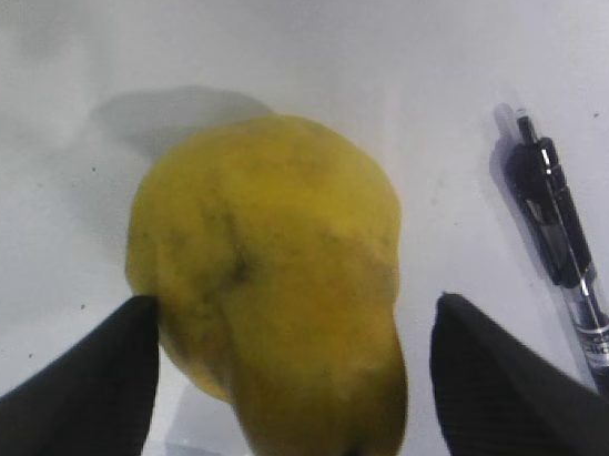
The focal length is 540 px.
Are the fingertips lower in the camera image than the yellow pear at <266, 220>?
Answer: Yes.
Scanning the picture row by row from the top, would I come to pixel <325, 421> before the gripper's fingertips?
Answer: No.
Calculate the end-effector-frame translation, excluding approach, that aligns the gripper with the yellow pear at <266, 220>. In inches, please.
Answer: Adjust 0.2 inches left and 1.2 inches up.
